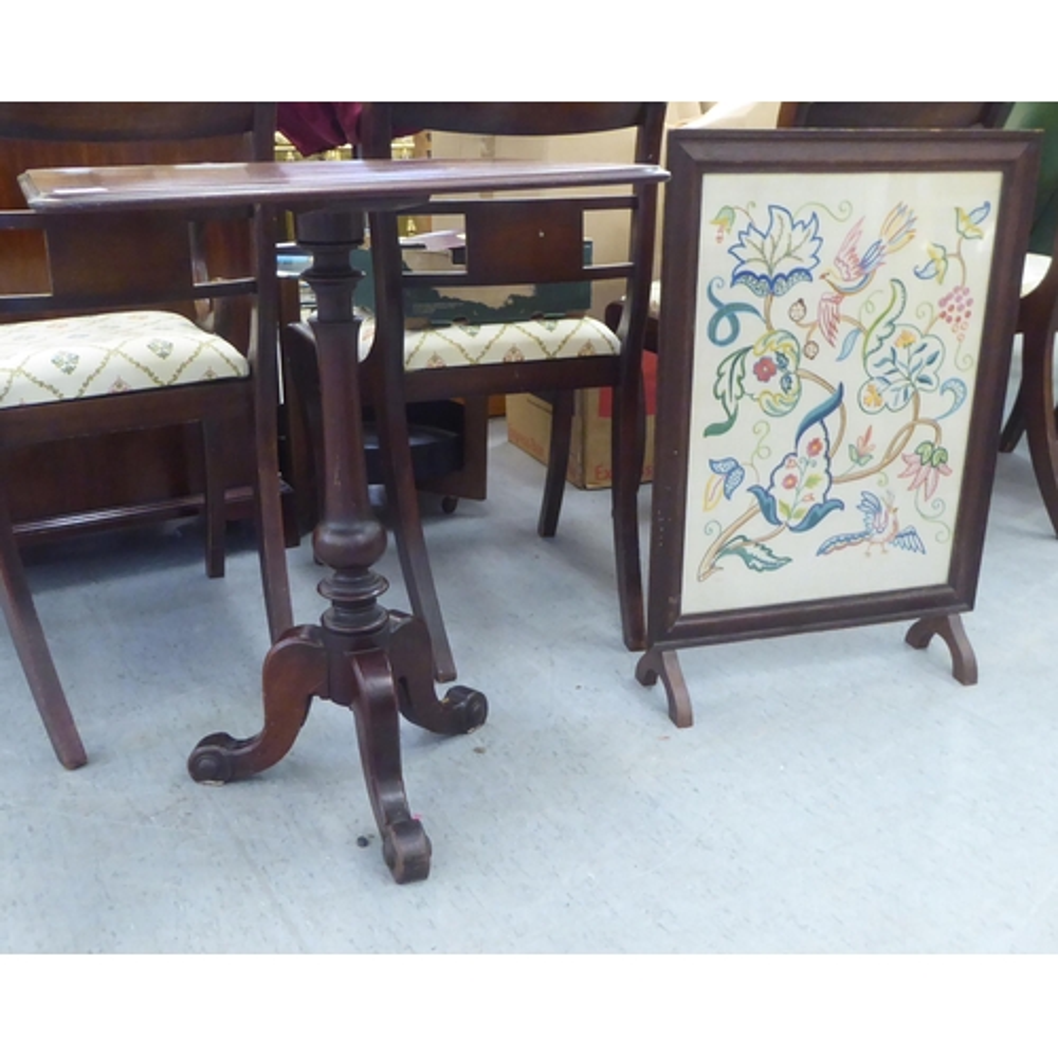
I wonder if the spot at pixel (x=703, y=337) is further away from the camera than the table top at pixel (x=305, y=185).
Yes

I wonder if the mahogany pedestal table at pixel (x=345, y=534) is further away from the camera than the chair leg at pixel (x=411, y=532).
No

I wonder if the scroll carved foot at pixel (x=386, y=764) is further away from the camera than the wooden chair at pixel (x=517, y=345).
No

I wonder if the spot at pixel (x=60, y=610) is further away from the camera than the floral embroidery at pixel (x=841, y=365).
Yes

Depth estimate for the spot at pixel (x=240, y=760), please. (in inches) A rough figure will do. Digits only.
70

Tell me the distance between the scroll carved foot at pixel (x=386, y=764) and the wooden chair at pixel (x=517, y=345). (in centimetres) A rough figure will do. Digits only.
59

